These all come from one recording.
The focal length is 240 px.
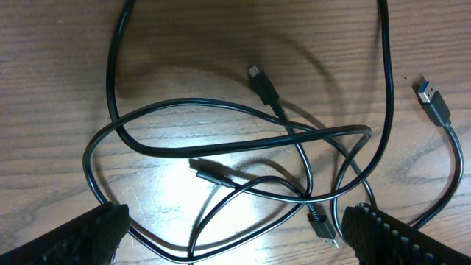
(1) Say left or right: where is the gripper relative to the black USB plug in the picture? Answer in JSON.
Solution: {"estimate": "left"}
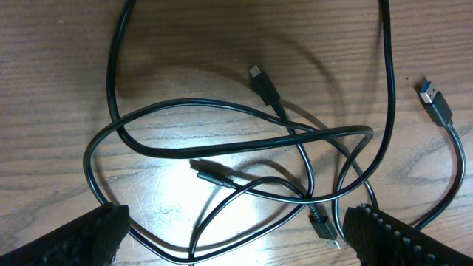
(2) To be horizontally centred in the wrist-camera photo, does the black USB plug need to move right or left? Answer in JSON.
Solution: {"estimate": "left"}
